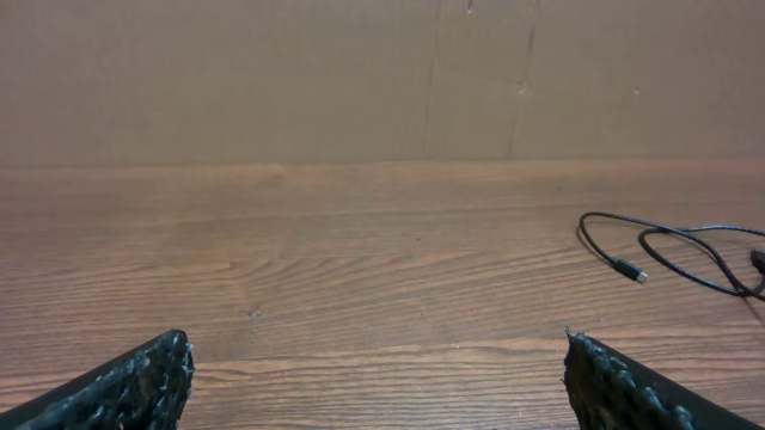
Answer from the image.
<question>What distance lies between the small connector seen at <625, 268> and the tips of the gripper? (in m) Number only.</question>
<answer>0.386</answer>
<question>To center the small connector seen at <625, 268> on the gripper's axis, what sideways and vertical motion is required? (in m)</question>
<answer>right 0.246, then down 0.149</answer>
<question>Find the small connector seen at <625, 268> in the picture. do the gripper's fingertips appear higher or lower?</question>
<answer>lower</answer>
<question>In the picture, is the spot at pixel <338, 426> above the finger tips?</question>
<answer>no</answer>
